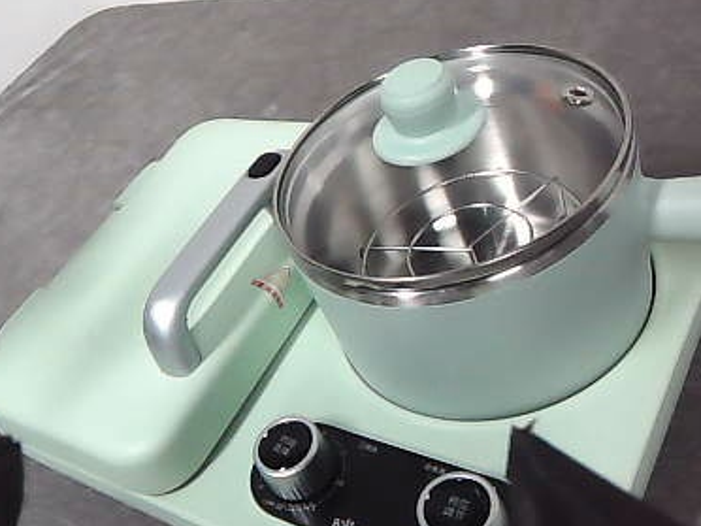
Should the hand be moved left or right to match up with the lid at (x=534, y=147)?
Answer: right
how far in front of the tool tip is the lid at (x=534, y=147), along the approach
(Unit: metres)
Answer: 0.269 metres
